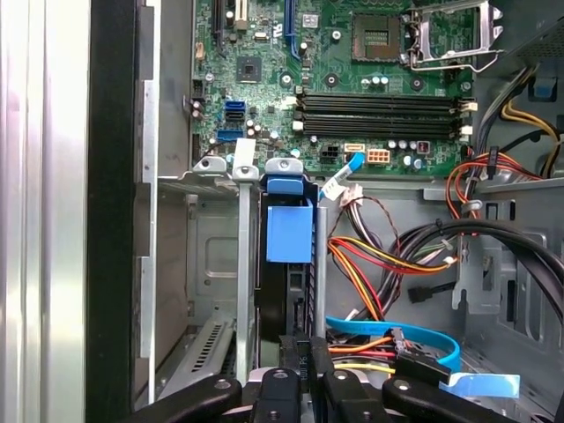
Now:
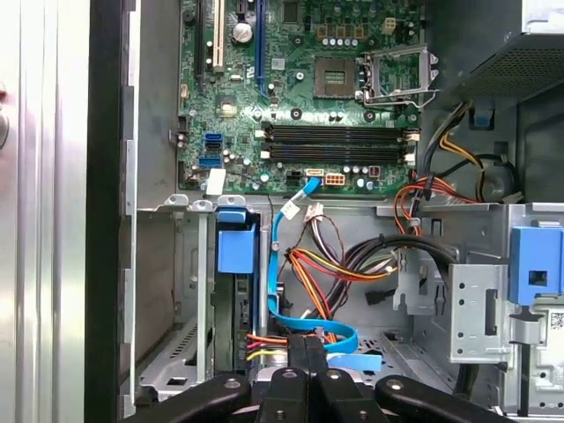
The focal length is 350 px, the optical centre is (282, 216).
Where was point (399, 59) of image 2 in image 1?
[451, 17]
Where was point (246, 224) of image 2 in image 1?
[301, 198]
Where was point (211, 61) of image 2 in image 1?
[232, 14]
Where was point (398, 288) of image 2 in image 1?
[459, 283]
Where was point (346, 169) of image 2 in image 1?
[392, 144]
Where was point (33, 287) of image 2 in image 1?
[18, 282]
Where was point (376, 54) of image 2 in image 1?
[426, 10]
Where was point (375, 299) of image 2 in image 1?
[420, 296]
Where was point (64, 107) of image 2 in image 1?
[54, 70]
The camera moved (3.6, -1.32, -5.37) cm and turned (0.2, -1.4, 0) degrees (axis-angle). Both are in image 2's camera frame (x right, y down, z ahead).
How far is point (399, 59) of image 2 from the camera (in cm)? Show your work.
Match in image 1: (451, 17)
Lens distortion: small
Without the rotation = (451, 17) rotated by (-0.2, 1.4, 0) degrees = (461, 16)
Shift in x = 461 - 399 = 62 px
Pixels from centre = 461 - 282 = 179 px
Depth = (focal length × move right - pixels from centre × move ahead) / shift = (350 × 3.6 - 179 × (-5.37)) / 62 = (1260 - (-961.23)) / 62 = 2221.23 / 62 = 35.8 cm
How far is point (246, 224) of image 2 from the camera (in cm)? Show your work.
Match in image 1: (301, 198)
Lens distortion: small
Without the rotation = (301, 198) rotated by (-0.2, 1.4, 0) degrees = (310, 199)
Shift in x = 310 - 246 = 64 px
Pixels from centre = 310 - 282 = 28 px
Depth = (focal length × move right - pixels from centre × move ahead) / shift = (350 × 3.6 - 28 × (-5.37)) / 64 = (1260 - (-150.36)) / 64 = 1410.36 / 64 = 22.0 cm
